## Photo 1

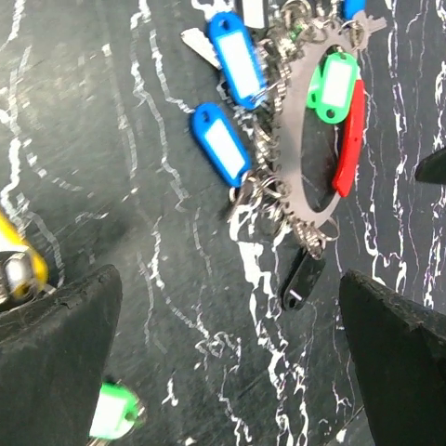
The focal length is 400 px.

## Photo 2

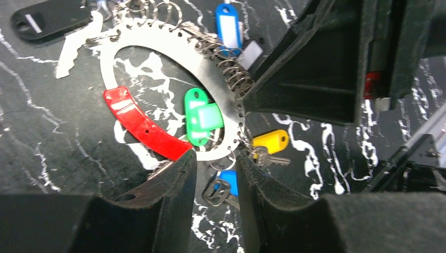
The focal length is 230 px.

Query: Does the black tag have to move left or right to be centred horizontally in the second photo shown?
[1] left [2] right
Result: [2] right
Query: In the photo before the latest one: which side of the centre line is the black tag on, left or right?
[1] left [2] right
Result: [2] right
